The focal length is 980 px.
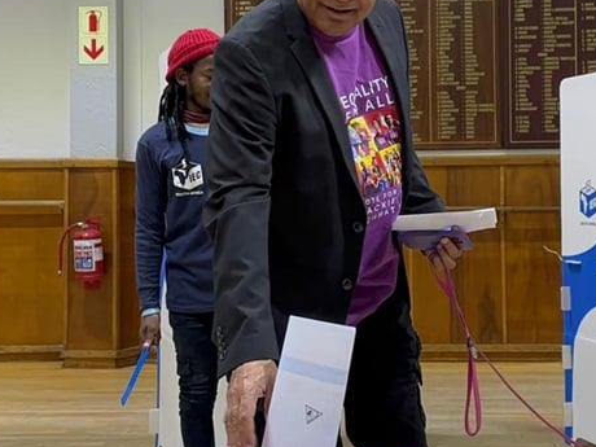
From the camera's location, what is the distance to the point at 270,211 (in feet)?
4.94

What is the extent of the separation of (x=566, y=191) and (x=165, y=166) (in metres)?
1.93

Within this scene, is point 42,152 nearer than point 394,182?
No

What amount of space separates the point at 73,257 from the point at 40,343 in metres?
0.67

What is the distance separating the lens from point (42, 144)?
643 centimetres

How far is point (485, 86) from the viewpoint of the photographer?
602 cm

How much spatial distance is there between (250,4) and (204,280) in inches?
158

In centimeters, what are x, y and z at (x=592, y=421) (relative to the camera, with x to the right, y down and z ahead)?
(111, 75, 367)

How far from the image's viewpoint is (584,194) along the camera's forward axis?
3.71 metres

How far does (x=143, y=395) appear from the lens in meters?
5.13

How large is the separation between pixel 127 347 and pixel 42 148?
56.3 inches

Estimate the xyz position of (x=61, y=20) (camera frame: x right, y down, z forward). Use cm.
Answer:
(-153, -132, 638)

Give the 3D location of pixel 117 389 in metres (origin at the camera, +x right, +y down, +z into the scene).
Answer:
(-0.95, 0.87, 5.29)

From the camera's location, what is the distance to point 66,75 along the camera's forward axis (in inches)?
252

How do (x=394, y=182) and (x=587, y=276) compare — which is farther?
(x=587, y=276)

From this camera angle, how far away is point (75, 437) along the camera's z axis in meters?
4.16

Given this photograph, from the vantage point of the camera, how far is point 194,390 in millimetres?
2450

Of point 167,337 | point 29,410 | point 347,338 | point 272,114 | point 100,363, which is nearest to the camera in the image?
point 347,338

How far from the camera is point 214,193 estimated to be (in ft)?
4.70

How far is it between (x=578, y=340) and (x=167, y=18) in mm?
3610

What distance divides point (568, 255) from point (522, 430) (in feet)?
2.50

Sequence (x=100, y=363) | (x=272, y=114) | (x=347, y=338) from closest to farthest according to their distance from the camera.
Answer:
1. (x=347, y=338)
2. (x=272, y=114)
3. (x=100, y=363)

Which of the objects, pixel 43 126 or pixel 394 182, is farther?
pixel 43 126
